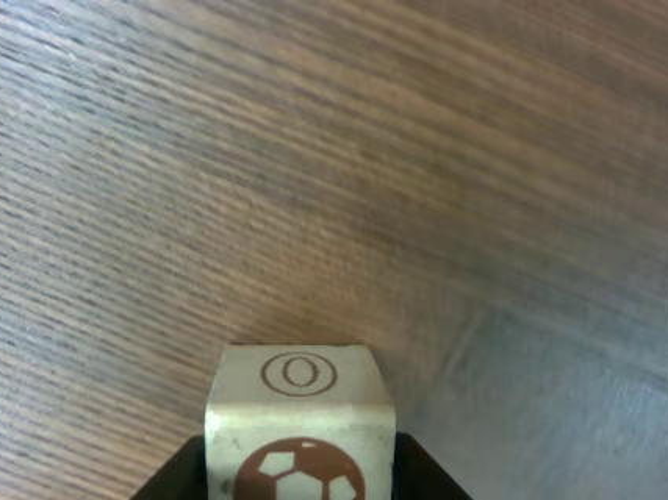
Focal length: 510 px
[INFO] Euclidean distance to the pale wooden cube from fingertips: 20 millimeters
